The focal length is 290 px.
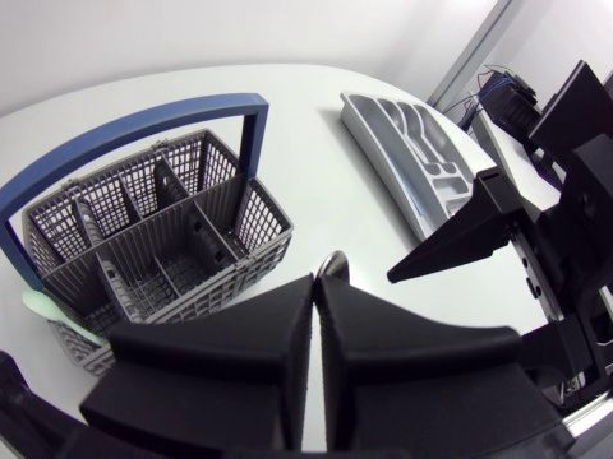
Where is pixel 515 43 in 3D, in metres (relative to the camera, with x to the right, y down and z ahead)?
(1.391, -1.209, 1.246)

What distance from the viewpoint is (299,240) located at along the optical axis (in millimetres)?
394

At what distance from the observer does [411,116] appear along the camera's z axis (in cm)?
64.5

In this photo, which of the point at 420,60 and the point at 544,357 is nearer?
the point at 544,357

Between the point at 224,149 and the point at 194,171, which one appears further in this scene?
the point at 194,171

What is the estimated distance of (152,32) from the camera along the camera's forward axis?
0.413 metres

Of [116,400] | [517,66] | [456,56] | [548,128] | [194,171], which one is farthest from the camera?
[517,66]

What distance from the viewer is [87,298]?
0.216 m

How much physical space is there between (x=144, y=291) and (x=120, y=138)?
7.53 inches

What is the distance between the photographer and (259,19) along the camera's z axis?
0.526 m

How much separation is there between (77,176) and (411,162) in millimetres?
579

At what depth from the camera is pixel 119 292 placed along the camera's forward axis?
196mm

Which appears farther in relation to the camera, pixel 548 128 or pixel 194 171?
pixel 548 128

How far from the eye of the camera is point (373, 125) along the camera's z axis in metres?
0.596

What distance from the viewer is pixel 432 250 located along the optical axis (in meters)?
0.153

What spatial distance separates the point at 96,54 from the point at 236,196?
1.509 feet

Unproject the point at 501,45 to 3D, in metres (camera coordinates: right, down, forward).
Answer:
(1.162, -1.079, 1.169)

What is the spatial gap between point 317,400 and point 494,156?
1.137 meters

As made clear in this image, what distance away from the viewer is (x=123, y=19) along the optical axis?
348 millimetres

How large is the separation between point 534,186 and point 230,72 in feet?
3.708

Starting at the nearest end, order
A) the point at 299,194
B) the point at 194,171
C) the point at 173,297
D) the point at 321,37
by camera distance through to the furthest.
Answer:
the point at 173,297 < the point at 194,171 < the point at 299,194 < the point at 321,37

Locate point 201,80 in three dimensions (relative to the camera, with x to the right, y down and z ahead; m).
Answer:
(-0.221, -0.302, 0.512)

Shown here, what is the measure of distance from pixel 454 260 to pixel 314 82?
2.034ft
